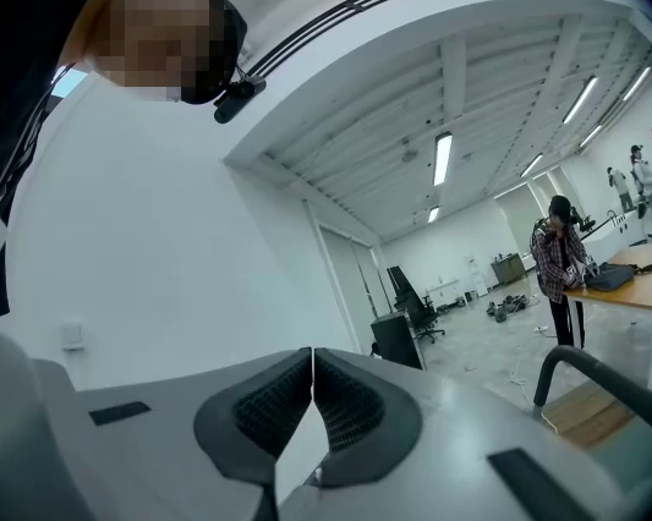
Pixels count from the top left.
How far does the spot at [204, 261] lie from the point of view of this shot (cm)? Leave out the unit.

82

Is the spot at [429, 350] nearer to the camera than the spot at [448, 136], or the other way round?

spot at [448, 136]

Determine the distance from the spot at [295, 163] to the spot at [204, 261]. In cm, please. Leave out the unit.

147

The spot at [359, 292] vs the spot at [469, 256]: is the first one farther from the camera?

No.

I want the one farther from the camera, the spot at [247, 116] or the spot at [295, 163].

spot at [295, 163]

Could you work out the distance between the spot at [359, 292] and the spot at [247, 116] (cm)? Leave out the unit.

298

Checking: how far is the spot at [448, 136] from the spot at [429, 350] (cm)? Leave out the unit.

326

